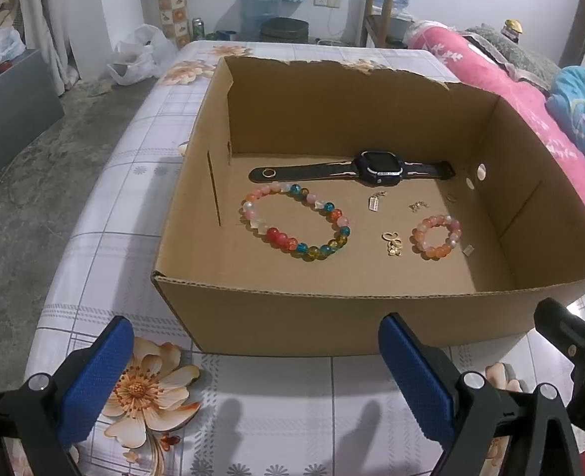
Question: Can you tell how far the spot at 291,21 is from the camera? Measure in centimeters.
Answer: 148.1 cm

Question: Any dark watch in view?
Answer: yes

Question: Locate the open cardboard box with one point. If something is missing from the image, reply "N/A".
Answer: 355,316

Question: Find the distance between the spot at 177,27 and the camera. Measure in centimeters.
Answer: 149.1 cm

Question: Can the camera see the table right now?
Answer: yes

